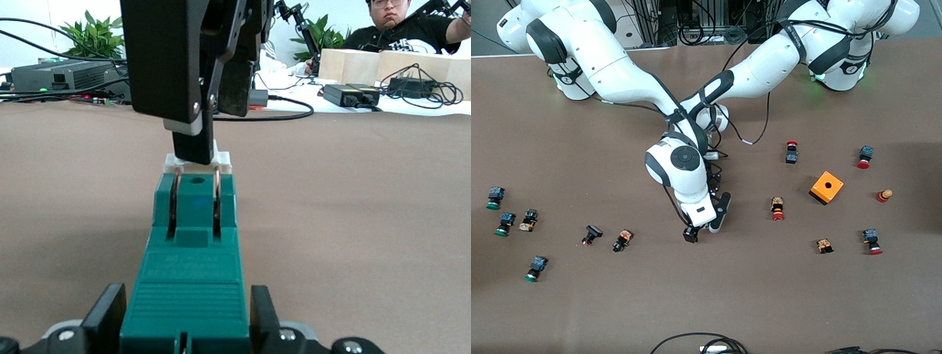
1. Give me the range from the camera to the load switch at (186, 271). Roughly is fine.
It's about 142 mm away.
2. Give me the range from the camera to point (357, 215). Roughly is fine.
It's about 264 mm away.
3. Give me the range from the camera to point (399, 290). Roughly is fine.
It's about 186 mm away.
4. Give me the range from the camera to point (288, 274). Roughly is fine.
It's about 195 mm away.
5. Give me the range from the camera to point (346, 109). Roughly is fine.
It's about 674 mm away.
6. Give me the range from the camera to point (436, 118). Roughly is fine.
It's about 603 mm away.
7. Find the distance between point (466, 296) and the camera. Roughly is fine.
Approximately 184 mm.
